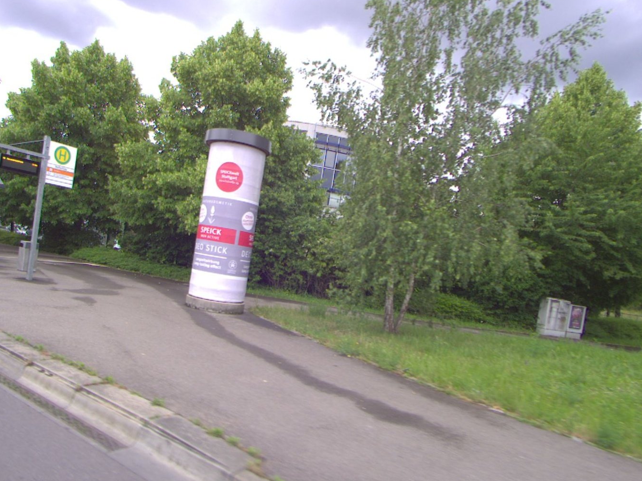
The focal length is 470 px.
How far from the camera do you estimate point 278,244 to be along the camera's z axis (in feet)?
64.7

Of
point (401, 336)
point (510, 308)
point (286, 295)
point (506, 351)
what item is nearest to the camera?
point (506, 351)

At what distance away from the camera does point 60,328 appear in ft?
20.8

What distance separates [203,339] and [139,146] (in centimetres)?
1520

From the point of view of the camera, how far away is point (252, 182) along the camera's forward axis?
1126 centimetres

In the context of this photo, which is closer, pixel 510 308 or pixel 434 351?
pixel 434 351

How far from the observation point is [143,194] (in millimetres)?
19070

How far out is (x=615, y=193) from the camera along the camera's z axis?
20.5 m

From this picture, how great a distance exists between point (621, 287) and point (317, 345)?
18.1 meters

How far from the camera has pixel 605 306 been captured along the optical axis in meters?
23.3

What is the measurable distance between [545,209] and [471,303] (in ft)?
15.7

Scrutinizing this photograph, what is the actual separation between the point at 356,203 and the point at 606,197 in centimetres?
1433

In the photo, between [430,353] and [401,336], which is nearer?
[430,353]

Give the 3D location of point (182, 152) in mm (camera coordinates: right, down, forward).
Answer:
(-5783, -3542, 19390)

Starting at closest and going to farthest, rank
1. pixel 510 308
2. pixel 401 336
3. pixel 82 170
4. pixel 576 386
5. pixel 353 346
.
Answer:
pixel 576 386 < pixel 353 346 < pixel 401 336 < pixel 510 308 < pixel 82 170

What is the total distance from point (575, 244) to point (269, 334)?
47.2ft

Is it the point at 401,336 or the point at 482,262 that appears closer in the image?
the point at 482,262

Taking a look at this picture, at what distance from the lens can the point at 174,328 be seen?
7.77 metres

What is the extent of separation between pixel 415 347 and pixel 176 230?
45.8 ft

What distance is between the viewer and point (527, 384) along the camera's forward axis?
667 centimetres

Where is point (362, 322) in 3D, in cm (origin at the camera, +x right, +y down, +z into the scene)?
(104, 201, 1211)

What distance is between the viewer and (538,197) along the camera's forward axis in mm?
20893

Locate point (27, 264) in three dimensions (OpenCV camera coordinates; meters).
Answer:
(-7.20, 0.54, 10.89)
